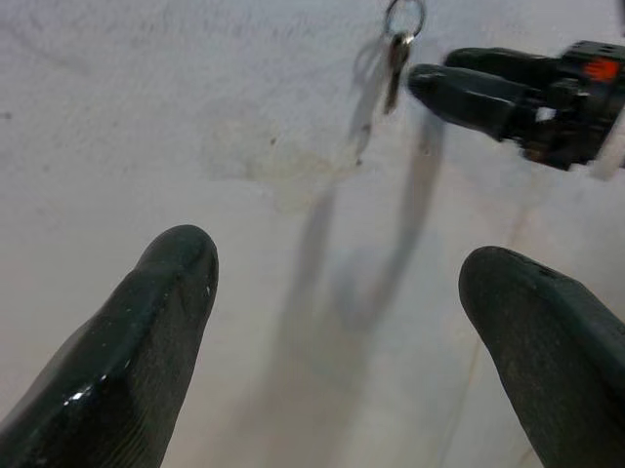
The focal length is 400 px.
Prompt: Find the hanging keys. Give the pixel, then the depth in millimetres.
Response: (398, 44), 253 mm

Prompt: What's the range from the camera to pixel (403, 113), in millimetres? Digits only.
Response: 275

